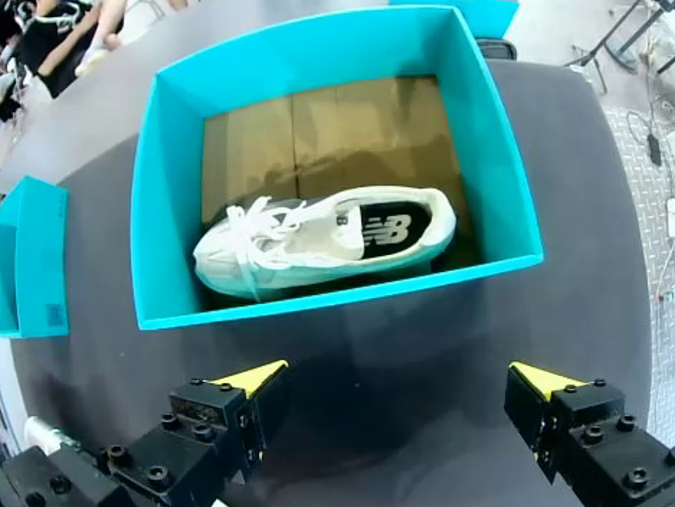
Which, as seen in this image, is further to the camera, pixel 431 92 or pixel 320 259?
pixel 431 92

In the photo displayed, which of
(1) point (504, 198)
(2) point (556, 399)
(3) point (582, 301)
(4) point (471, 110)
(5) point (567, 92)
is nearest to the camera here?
(2) point (556, 399)

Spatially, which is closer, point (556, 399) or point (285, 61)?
point (556, 399)

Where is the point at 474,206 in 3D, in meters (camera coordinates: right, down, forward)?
(0.162, -0.057, 0.333)

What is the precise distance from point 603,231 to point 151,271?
58.7 cm

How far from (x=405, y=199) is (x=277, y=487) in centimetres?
42.9

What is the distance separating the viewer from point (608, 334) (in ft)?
0.980

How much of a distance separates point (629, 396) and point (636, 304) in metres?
0.162

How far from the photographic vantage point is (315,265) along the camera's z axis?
0.255 m

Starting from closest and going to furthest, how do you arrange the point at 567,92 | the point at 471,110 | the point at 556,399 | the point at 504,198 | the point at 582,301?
the point at 556,399, the point at 504,198, the point at 471,110, the point at 582,301, the point at 567,92

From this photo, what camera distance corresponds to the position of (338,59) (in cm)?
33.6

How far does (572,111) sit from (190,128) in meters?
0.594

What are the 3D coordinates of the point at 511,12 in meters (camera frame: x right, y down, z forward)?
(0.500, -0.791, 0.617)

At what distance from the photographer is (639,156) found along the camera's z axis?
97.9 centimetres

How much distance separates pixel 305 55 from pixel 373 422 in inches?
18.37

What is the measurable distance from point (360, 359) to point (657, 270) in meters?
1.695

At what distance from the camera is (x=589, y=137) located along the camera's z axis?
13.25 inches

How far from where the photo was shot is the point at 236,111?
40.5 cm

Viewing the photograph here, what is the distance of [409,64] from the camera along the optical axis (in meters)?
0.351

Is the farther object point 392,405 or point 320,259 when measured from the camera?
point 392,405

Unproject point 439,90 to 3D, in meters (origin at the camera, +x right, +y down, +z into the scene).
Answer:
(0.135, -0.235, 0.368)

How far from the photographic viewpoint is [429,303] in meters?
0.344

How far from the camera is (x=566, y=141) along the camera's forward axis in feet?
1.122
